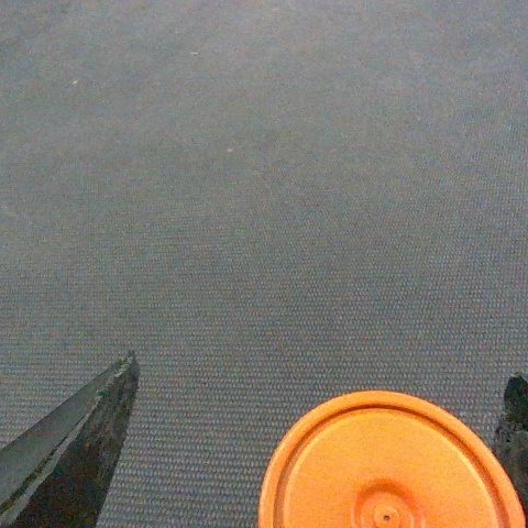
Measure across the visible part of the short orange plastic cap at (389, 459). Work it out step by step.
Real size ~ 4.1 cm
Opposite edges: (271, 459), (496, 459)
Size in the image = 496 - 271 = 225 px
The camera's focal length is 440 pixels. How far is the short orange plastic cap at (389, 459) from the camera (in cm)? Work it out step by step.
Distance from the camera = focal length * real size / size in the image = 440 * 4.1 / 225 = 8.0 cm
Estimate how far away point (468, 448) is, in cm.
8.3
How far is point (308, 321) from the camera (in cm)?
19.5
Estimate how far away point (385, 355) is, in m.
0.180
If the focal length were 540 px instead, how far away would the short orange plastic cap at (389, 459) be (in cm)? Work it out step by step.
Distance from the camera = focal length * real size / size in the image = 540 * 4.1 / 225 = 9.8 cm
